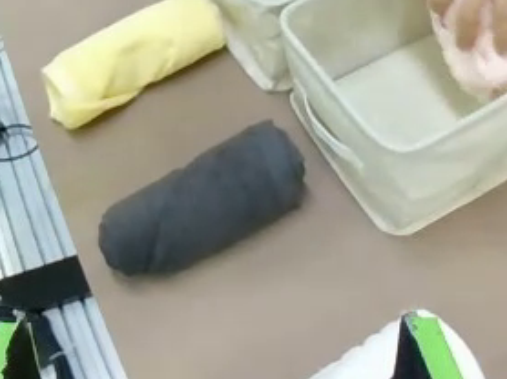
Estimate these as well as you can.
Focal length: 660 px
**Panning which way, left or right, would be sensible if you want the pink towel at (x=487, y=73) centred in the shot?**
Right

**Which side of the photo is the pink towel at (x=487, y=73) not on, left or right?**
Left

